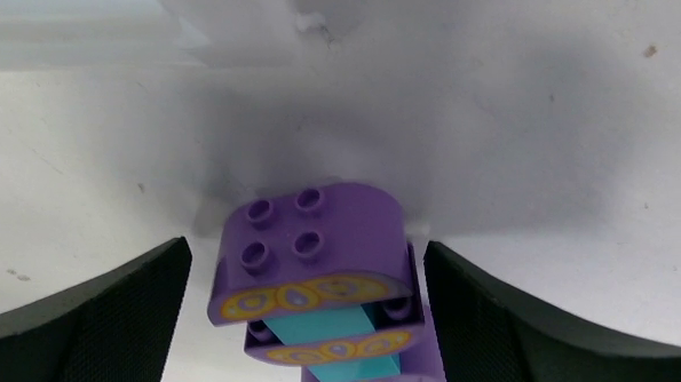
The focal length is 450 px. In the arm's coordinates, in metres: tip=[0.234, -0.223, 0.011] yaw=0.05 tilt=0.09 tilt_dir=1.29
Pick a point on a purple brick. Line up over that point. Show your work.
Purple brick: pixel (325, 247)
Going straight down, the gripper lands at: (304, 243)
Offset right in the image ≈ 0.007 m
Offset up in the image ≈ 0.022 m
Image right, in the arm's axes = (cos(yaw), sin(yaw)) = (cos(0.05), sin(0.05)) = (0.999, 0.050)
Image up, in the arm's axes = (-sin(yaw), cos(yaw)) = (-0.050, 0.999)
Move = offset right * image right + offset up * image up = 0.007 * (0.999, 0.050) + 0.022 * (-0.050, 0.999) = (0.006, 0.022) m
New position = tip + move = (0.234, -0.223) + (0.006, 0.022) = (0.240, -0.201) m
Length of the move = sqrt(0.006^2 + 0.022^2) = 0.023 m
Lined up already (within 0.02 m)? 0.023 >= 0.02, so no
